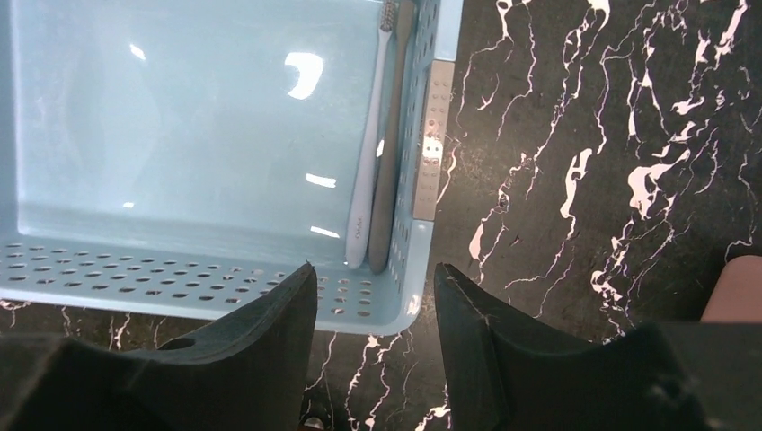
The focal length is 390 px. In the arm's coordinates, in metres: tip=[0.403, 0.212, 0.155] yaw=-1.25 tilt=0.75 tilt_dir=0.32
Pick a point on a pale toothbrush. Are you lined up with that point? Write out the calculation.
Pale toothbrush: at (358, 226)
Spot straight below the gripper: (377, 223)
Gap right in the picture ≈ -0.014 m
Gap up in the picture ≈ -0.003 m
Picture right, in the arm's axes = (cos(yaw), sin(yaw)) = (cos(-1.25), sin(-1.25)) = (0.315, -0.949)
Picture up, in the arm's axes = (-sin(yaw), cos(yaw)) = (0.949, 0.315)
Move = gap right * picture right + gap up * picture up = -0.014 * (0.315, -0.949) + (-0.003) * (0.949, 0.315) = (-0.007, 0.012) m
Goal = tip + move = (0.403, 0.212) + (-0.007, 0.012) = (0.396, 0.224) m
Distance to move = sqrt((-0.007)^2 + 0.012^2) = 0.014 m
Lined up (within 0.02 m)? 0.014 < 0.02, so yes
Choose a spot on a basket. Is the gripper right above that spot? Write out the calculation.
Basket: at (183, 107)
Spot straight below the gripper: (377, 223)
Gap right in the picture ≈ -0.132 m
Gap up in the picture ≈ 0.082 m
Picture right, in the arm's axes = (cos(yaw), sin(yaw)) = (cos(-1.25), sin(-1.25)) = (0.315, -0.949)
Picture up, in the arm's axes = (-sin(yaw), cos(yaw)) = (0.949, 0.315)
Move = gap right * picture right + gap up * picture up = -0.132 * (0.315, -0.949) + 0.082 * (0.949, 0.315) = (0.036, 0.151) m
Goal = tip + move = (0.403, 0.212) + (0.036, 0.151) = (0.439, 0.363) m
Distance to move = sqrt(0.036^2 + 0.151^2) = 0.155 m
Lined up (within 0.02 m)? 0.155 >= 0.02, so no
